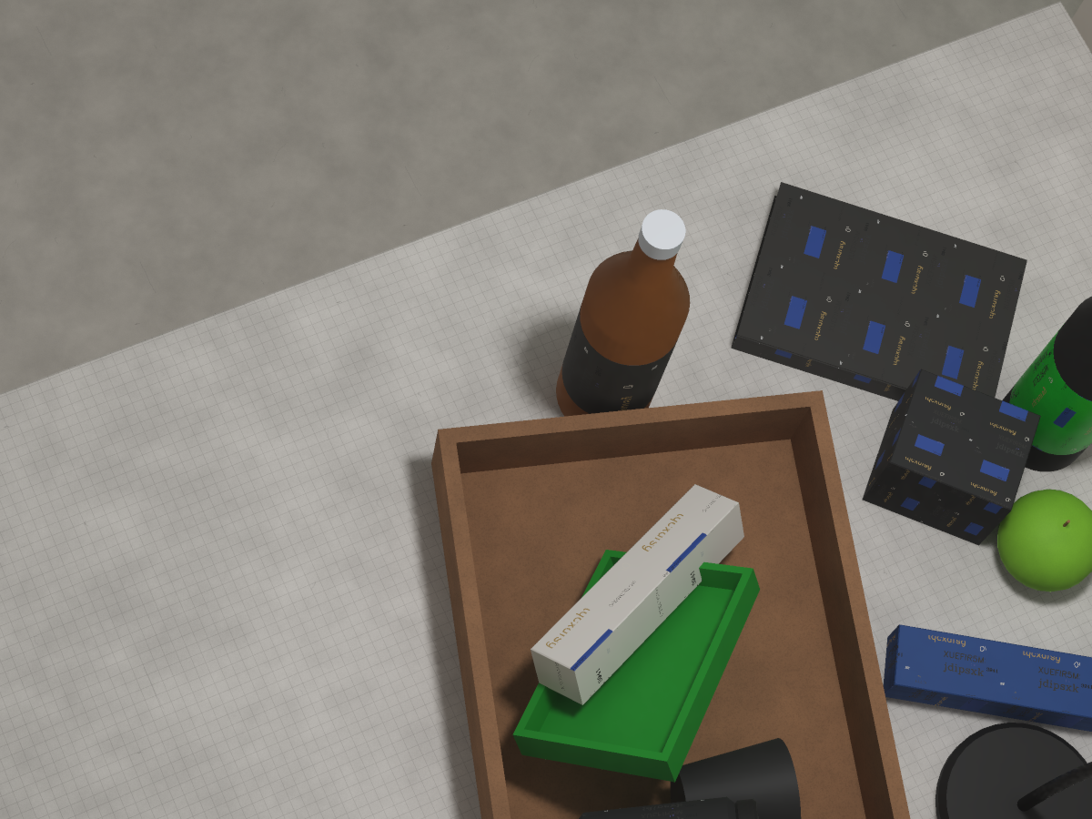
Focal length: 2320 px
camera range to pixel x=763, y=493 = 6.0 feet
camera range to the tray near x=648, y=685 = 5.6 feet
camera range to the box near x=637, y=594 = 5.6 feet
